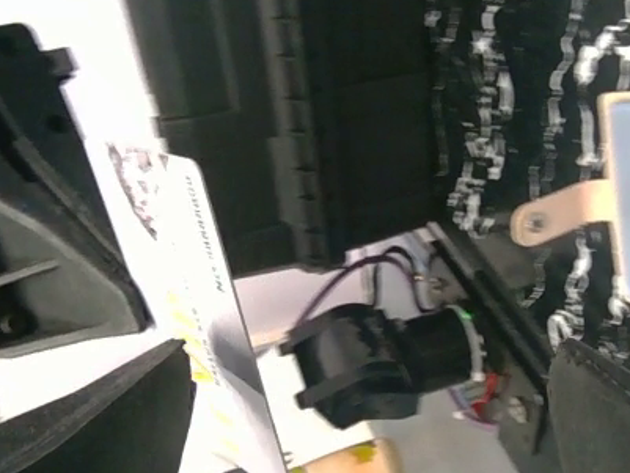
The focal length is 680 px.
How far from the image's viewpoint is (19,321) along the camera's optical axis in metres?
0.23

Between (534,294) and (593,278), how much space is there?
0.243 feet

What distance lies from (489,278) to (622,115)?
22.3cm

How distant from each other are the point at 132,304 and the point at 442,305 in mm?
448

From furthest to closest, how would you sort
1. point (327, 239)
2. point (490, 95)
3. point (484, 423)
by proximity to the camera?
point (484, 423), point (327, 239), point (490, 95)

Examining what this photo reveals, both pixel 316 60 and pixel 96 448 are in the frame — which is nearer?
pixel 96 448

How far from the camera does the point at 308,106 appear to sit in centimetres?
48.1

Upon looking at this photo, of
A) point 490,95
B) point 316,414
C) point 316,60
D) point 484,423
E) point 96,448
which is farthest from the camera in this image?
point 484,423

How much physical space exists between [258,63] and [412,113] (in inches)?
5.12

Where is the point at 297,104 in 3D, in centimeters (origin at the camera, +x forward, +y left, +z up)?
(48.3, 1.1, 9.2)

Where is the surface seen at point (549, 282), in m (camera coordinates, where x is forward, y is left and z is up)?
(0.416, -0.147, -0.029)

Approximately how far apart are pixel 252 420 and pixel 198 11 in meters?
0.35

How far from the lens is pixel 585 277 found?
14.58 inches

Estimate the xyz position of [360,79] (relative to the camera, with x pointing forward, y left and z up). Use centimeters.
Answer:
(50.2, -3.5, 11.5)

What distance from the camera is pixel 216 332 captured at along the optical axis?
15.2 centimetres

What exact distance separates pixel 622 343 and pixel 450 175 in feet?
0.72

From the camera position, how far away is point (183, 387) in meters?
0.13

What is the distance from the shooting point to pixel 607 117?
310 mm

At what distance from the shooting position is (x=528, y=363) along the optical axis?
0.47 m

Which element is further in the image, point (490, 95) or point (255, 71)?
point (255, 71)

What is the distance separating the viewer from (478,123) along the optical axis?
0.46 m

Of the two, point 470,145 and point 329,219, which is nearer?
point 470,145

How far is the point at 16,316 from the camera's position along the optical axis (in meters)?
0.23
